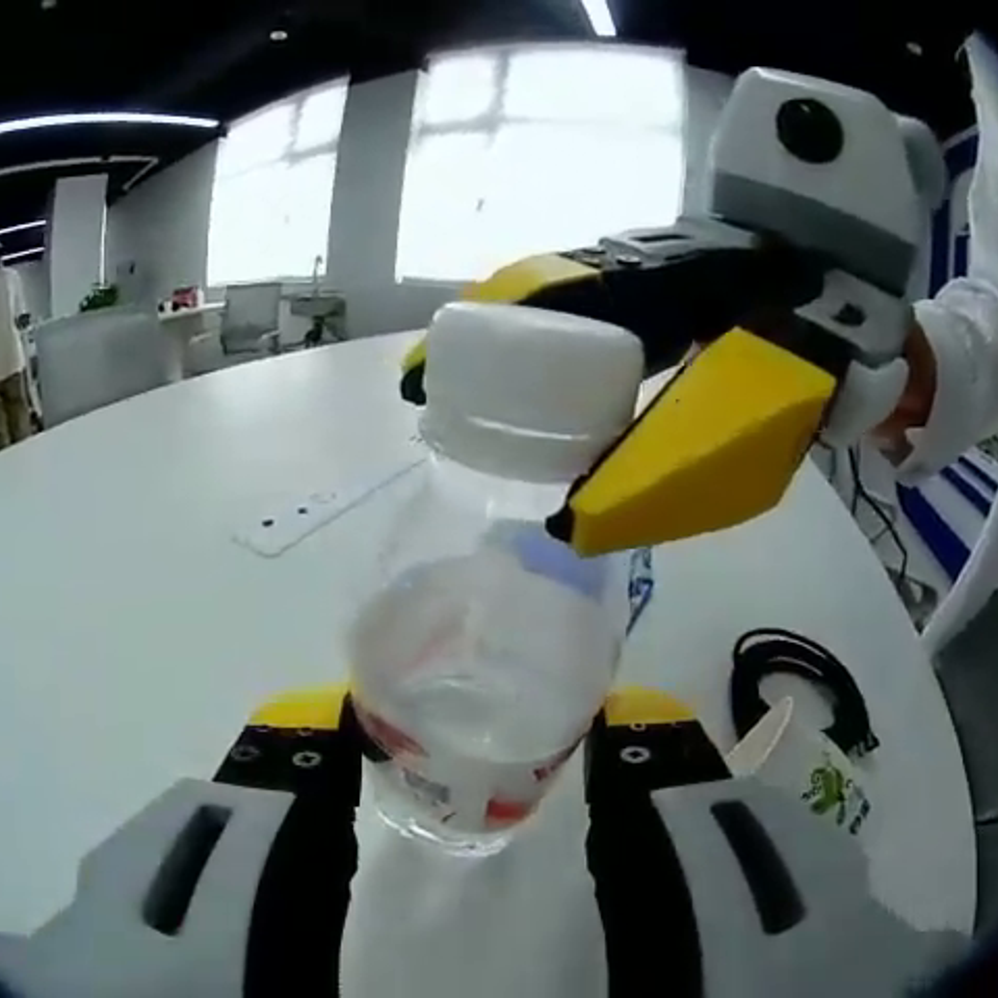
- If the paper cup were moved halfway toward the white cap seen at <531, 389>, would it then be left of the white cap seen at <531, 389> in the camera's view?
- No
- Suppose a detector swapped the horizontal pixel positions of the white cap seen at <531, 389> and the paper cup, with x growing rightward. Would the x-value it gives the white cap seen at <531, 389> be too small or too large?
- Too large
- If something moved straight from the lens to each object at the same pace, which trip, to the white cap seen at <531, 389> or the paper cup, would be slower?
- The paper cup
